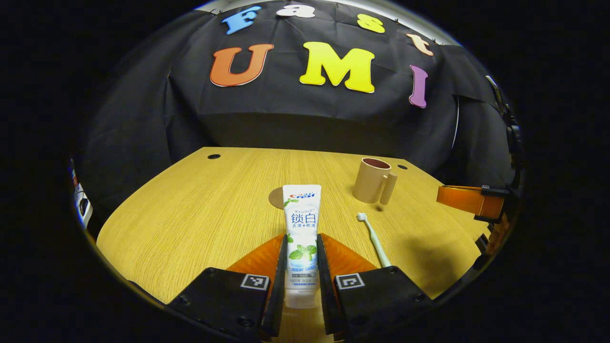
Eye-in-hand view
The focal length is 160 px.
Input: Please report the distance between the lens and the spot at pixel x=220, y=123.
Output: Approximately 55.6 centimetres
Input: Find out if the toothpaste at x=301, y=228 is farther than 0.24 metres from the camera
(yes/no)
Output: No
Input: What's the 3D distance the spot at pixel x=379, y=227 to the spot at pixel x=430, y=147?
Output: Approximately 80.2 centimetres
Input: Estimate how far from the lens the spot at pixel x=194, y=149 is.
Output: Approximately 59.5 centimetres
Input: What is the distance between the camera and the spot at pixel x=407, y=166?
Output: Approximately 61.5 centimetres
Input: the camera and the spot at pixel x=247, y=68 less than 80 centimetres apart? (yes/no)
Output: Yes
